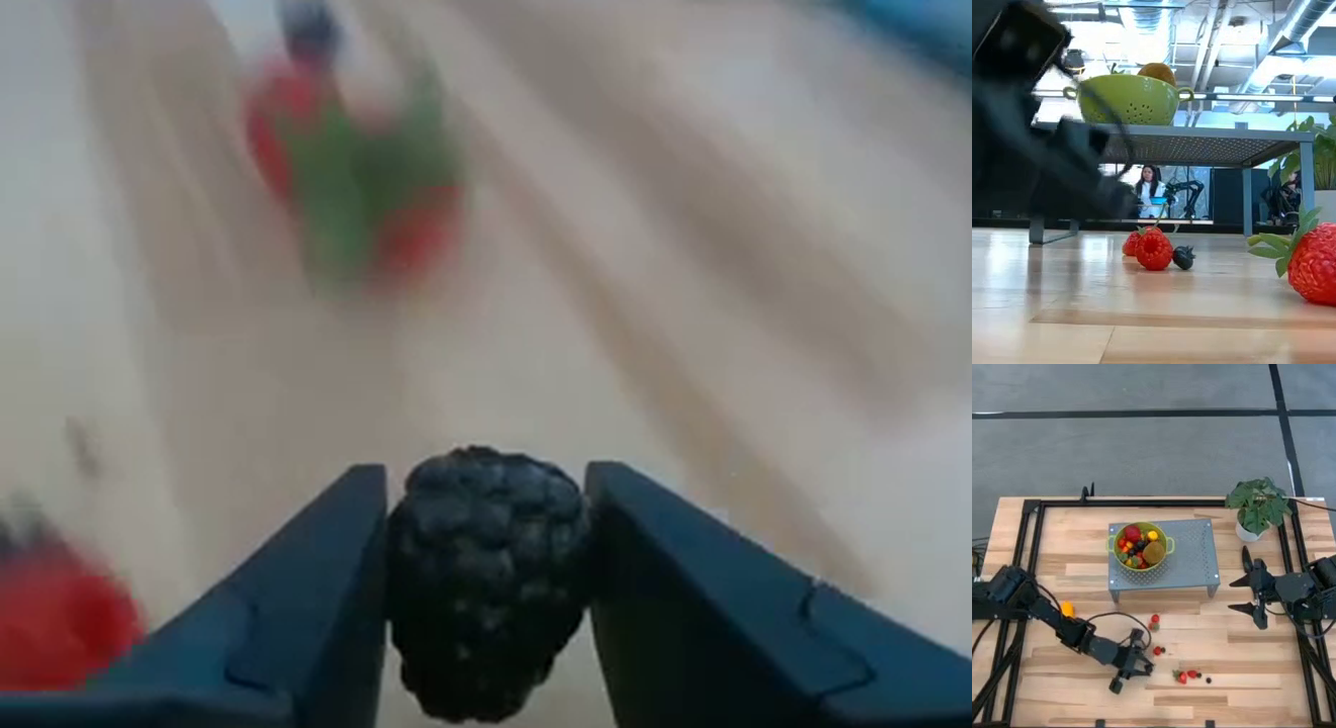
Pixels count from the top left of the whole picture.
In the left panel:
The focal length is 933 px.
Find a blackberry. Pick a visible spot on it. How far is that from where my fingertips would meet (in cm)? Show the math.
Where the fingertips would meet: at (499, 506), depth ≈ 11.0 cm
Blackberry: at (488, 580), depth ≈ 9.5 cm
Ahead = object depth − fingertip depth = 9.5 − 11.0 = -1.5 cm
Right of the fingertips ≈ -0.2 cm
Down from the fingertips ≈ 0.5 cm
Distance = √(ahead² + right² + down²) = √((-1.5)² + (-0.2)² + 0.5²) = 1.6 cm
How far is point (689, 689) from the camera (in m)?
0.075
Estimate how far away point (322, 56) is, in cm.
24.4
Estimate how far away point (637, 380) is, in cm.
16.3
